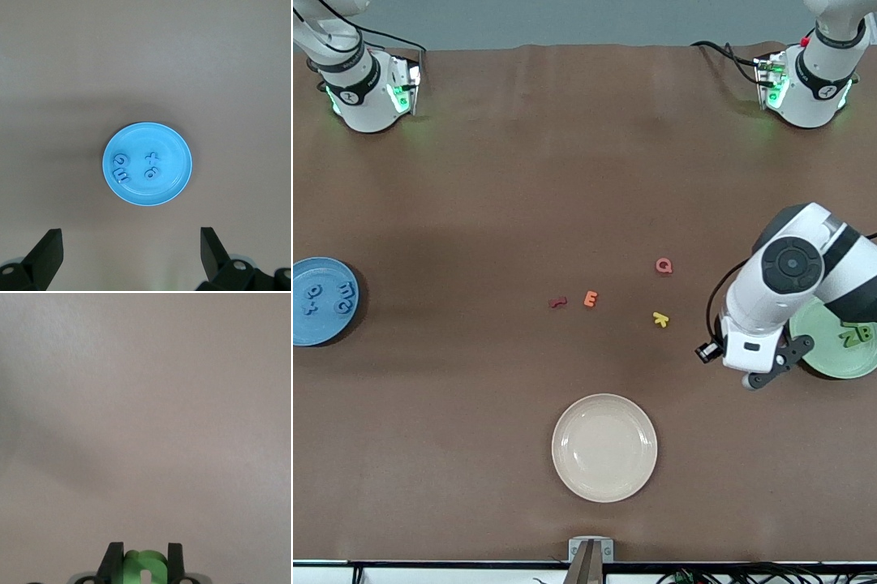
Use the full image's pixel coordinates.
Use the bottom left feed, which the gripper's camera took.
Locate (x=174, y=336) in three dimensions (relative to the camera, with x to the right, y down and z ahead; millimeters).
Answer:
(26, -89, 268)

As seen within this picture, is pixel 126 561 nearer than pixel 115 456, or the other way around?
pixel 126 561

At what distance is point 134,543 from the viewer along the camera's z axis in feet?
0.926

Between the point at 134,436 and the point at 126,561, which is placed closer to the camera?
the point at 126,561

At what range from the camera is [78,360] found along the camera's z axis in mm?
272

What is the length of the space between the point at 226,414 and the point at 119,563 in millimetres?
175

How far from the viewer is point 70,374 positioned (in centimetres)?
27.3

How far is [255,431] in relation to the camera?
0.271 m

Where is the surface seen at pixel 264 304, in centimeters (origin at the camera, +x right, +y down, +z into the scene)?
(10.4, -11.7, 26.4)

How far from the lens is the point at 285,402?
0.882ft

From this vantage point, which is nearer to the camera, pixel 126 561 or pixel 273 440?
pixel 126 561

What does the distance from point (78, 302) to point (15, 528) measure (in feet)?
0.690

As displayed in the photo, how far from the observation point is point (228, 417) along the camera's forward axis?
27.1cm

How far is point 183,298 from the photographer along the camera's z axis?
0.872ft

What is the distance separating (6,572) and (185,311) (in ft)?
0.956

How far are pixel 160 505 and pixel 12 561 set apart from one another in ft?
0.494

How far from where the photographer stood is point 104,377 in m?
0.273
